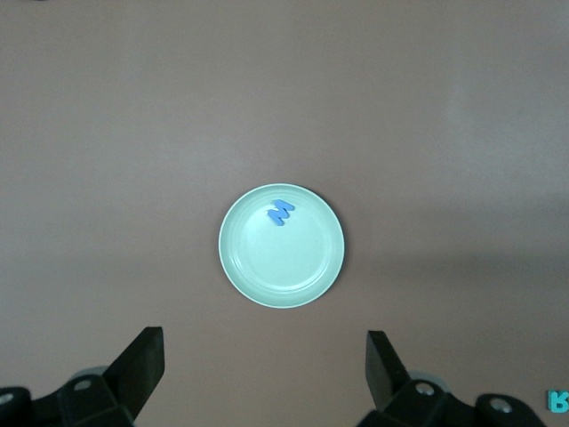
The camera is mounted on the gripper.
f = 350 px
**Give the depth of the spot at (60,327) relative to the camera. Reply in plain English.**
The image puts the spot at (60,327) at a depth of 0.630 metres.

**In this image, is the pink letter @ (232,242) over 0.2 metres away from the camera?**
The camera can't see the pink letter from here.

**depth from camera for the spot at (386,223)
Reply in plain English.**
The estimated depth of the spot at (386,223) from the camera is 0.547 metres.

